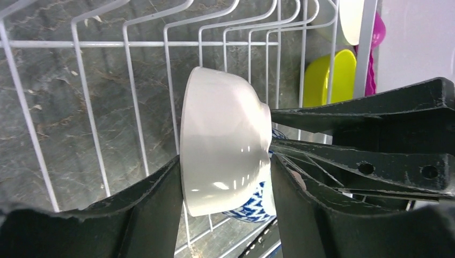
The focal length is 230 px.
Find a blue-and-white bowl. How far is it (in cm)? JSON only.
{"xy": [251, 212], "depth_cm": 22.0}
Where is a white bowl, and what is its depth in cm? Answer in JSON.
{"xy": [226, 120], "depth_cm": 13.4}
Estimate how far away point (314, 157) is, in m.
0.170
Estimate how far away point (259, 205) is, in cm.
21.7
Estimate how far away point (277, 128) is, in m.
0.327
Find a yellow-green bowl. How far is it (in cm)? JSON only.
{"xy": [316, 72], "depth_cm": 31.4}
